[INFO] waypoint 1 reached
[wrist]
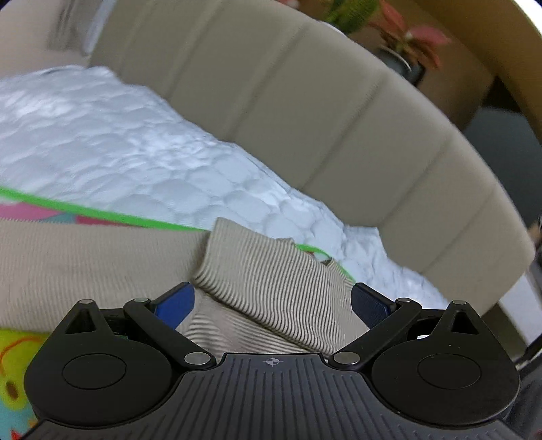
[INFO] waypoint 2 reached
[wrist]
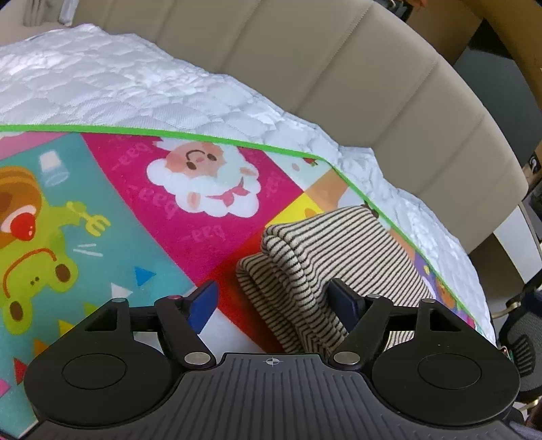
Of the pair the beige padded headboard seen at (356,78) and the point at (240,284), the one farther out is the beige padded headboard seen at (356,78).
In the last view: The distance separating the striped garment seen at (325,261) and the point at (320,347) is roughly 2.0 inches.
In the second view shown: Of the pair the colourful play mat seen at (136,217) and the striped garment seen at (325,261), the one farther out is the colourful play mat.
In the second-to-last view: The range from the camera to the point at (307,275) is 9.6 inches.
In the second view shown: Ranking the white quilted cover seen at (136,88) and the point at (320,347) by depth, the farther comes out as the white quilted cover seen at (136,88).
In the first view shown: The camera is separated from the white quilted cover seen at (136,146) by 12.8 inches.
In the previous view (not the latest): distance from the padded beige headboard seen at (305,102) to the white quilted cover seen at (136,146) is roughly 12.2 inches
